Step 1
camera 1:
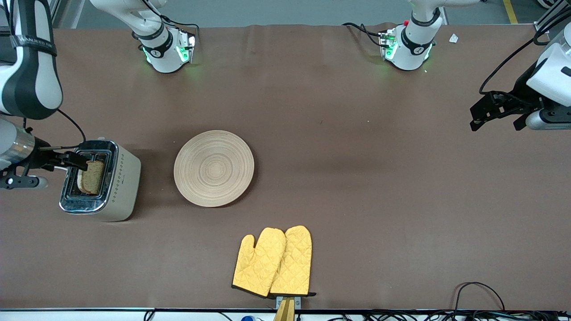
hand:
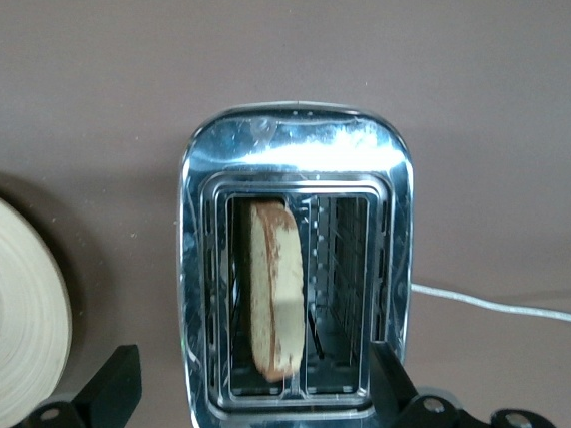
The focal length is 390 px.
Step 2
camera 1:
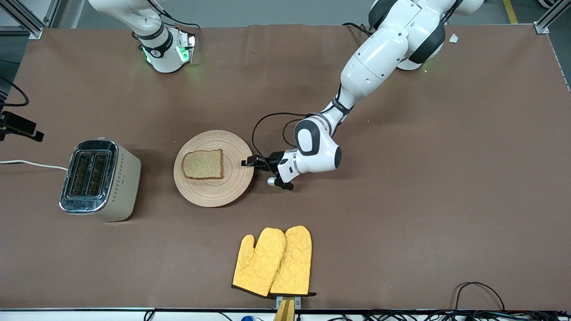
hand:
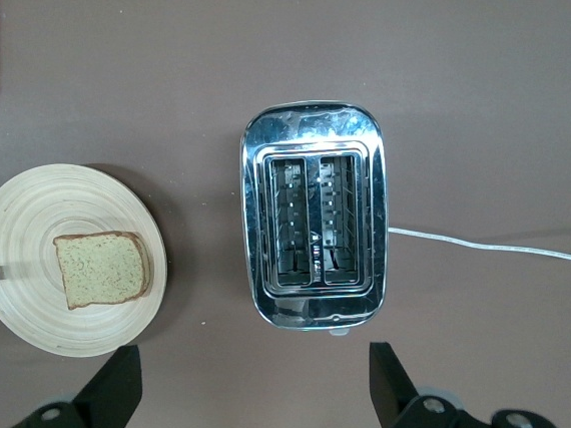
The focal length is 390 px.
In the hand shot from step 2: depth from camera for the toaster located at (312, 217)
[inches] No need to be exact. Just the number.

16

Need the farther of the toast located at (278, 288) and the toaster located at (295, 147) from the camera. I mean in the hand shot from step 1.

toaster

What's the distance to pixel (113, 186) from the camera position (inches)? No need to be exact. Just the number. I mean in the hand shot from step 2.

22

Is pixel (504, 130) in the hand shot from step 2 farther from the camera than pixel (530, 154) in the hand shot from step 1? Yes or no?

Yes

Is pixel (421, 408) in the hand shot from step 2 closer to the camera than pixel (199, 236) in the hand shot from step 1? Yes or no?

Yes

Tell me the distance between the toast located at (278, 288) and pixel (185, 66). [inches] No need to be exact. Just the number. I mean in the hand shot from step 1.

11

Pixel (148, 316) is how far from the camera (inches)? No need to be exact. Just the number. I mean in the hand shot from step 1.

17

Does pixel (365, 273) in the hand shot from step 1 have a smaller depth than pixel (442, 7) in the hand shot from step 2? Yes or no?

Yes

